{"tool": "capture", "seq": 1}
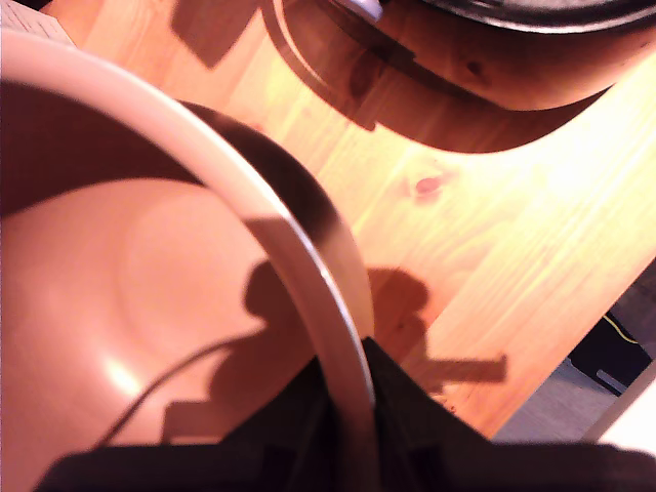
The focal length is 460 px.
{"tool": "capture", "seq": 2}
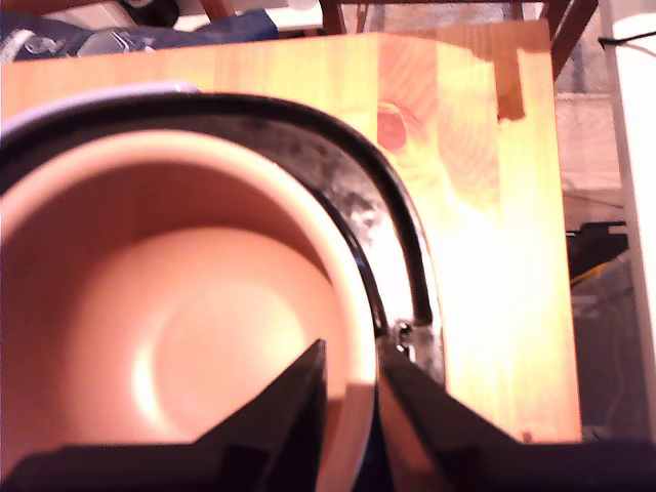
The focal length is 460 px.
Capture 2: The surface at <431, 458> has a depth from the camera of 7.6cm.
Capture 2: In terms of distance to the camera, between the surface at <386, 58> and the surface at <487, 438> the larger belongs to the surface at <386, 58>.
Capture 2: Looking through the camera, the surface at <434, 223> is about 32.2cm away.
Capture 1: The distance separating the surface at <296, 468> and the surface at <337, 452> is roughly 3.0cm.
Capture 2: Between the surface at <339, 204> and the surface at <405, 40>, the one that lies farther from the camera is the surface at <405, 40>.
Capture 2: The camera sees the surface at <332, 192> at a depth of 17.7cm.
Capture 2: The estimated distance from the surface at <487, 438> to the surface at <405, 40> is 33.7cm.
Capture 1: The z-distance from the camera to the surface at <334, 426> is 10.1cm.
